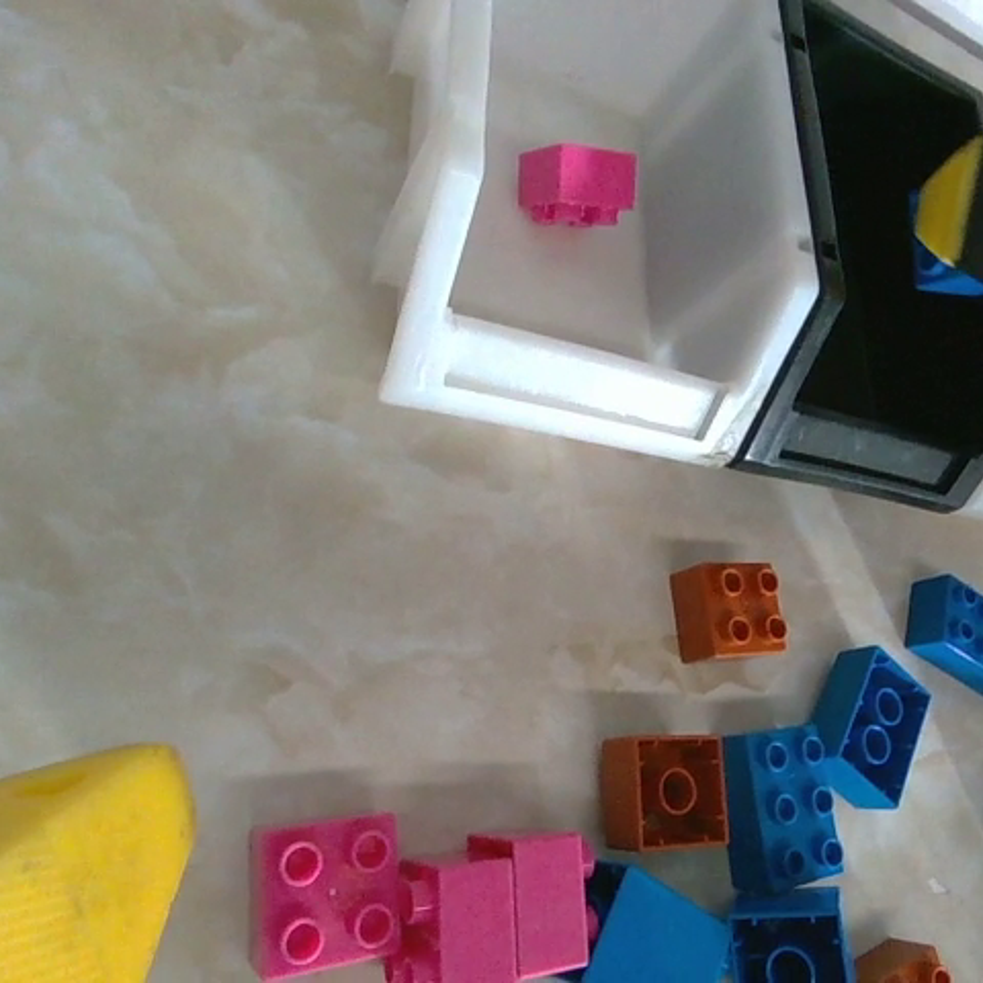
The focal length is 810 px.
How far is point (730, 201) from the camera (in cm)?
28.4
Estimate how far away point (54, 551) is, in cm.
19.7
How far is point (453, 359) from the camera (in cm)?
22.6
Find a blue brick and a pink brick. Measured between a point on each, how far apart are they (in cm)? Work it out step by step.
Blue brick: at (959, 629), depth: about 31.9 cm
Pink brick: at (322, 875), depth: about 18.7 cm
Offset across the image: about 21.3 cm
Depth offset = 31.9 - 18.7 = 13.2 cm
Straight-line distance = sqrt(offset across the image^2 + depth offset^2) = sqrt(21.3^2 + 13.2^2) = 25.1 cm
